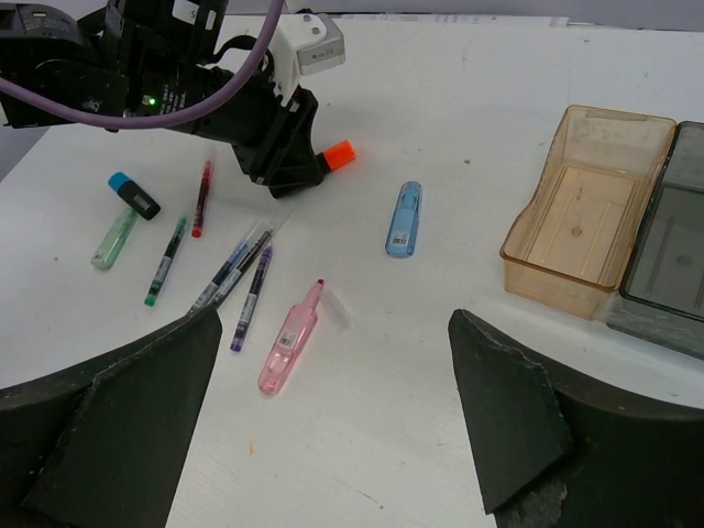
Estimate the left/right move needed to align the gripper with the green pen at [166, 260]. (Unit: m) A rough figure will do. left 0.21 m
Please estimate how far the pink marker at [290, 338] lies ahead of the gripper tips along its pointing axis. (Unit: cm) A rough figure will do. 12 cm
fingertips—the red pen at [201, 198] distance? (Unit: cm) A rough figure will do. 43 cm
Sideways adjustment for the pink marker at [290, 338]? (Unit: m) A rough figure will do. left 0.05 m
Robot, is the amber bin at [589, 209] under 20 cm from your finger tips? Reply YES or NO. NO
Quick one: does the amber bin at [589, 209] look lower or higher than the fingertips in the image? higher
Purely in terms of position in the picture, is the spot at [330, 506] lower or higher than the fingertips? lower
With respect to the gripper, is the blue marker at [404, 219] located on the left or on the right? right
